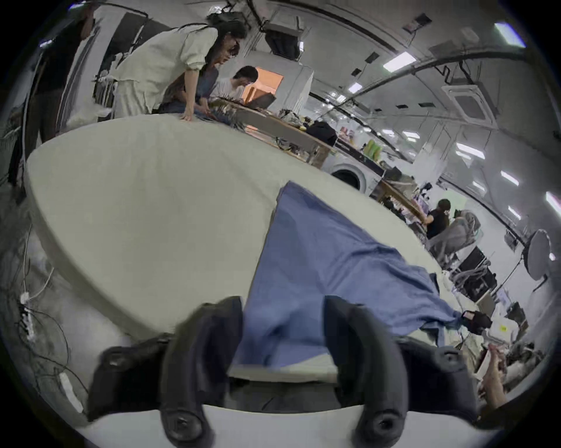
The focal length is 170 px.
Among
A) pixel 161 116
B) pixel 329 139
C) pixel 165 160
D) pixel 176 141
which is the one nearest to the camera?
pixel 165 160

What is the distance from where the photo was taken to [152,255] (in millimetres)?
146

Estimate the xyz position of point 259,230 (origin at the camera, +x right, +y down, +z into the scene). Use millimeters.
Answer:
(-34, 10, 269)

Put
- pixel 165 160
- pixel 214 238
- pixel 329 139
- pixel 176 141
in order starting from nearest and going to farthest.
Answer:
1. pixel 214 238
2. pixel 165 160
3. pixel 176 141
4. pixel 329 139

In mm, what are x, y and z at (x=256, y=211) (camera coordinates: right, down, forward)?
(-45, -25, 306)

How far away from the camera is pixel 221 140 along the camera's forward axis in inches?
22.28

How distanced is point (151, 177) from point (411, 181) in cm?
202.5

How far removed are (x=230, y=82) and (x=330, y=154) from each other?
1297 mm

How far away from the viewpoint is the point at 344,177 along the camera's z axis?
1.458 m

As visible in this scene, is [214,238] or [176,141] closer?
[214,238]

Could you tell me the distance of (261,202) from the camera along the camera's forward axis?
34.2 centimetres

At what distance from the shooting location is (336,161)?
1362 mm

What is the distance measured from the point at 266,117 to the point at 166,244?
1.155 m

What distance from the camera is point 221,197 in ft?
0.938

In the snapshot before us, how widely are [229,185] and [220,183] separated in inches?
0.86

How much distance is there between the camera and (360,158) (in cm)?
131.5

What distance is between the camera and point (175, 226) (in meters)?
0.192

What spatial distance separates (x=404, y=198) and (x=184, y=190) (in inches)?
74.46

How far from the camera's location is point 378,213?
2.854 feet

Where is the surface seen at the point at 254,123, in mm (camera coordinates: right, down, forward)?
(-217, -822, 1178)

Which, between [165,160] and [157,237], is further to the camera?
[165,160]

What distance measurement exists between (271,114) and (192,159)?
926 mm

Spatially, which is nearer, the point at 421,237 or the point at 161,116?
the point at 161,116
